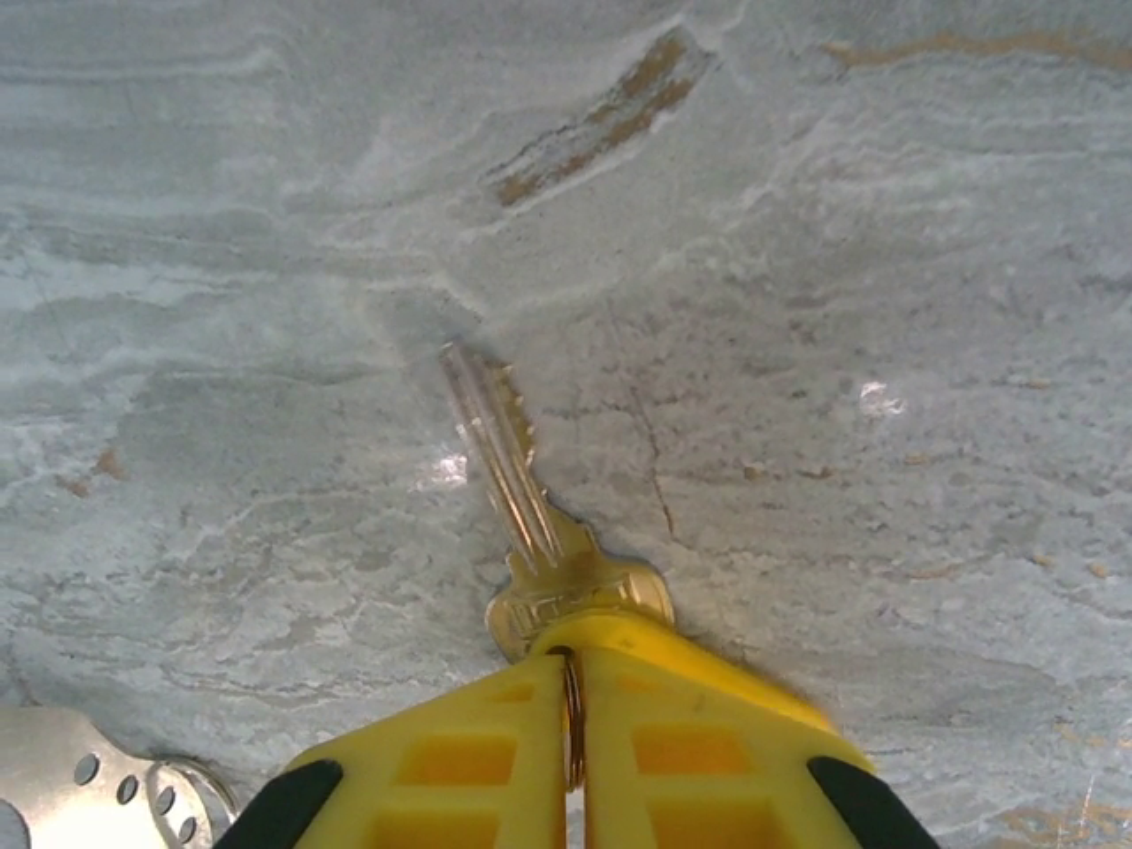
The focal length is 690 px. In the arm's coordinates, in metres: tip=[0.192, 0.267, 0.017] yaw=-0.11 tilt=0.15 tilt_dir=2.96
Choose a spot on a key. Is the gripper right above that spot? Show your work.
Key: at (533, 533)
Spot straight below the gripper: (581, 657)
Gap right in the picture ≈ -0.005 m
Gap up in the picture ≈ 0.022 m
Picture right, in the arm's axes = (cos(yaw), sin(yaw)) = (cos(-0.11), sin(-0.11)) = (0.994, -0.110)
Picture up, in the arm's axes = (-sin(yaw), cos(yaw)) = (0.110, 0.994)
Move = gap right × picture right + gap up × picture up = -0.005 × (0.994, -0.110) + 0.022 × (0.110, 0.994) = (-0.003, 0.022) m
New position = tip + move = (0.192, 0.267) + (-0.003, 0.022) = (0.189, 0.289) m
Length of the move = √((-0.003)² + 0.022²) = 0.022 m
Lined up (within 0.02 m)? 0.022 ≥ 0.02, so no
